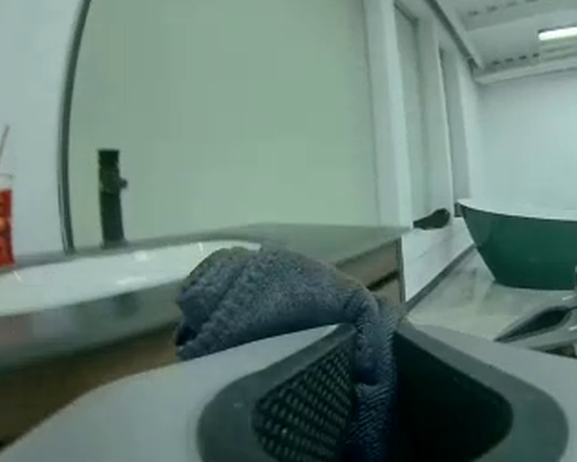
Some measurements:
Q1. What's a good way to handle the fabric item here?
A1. Grip a thick fold of it firmly and lift slowly so it doesn't slip or snag.

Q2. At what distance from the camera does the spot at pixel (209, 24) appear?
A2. 0.88 metres

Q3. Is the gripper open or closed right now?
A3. I can't tell for sure, because the gripper's fingertips aren't clearly visible in this view.

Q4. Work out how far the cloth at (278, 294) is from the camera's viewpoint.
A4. 0.10 metres

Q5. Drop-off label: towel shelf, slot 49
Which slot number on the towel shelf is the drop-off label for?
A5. The label is for slot 49.

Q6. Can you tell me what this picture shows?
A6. It shows a bathroom-like space with a sink, a black faucet, a mirror and a green tub, seen from a gripper with a dark grey-blue cloth in front of it.

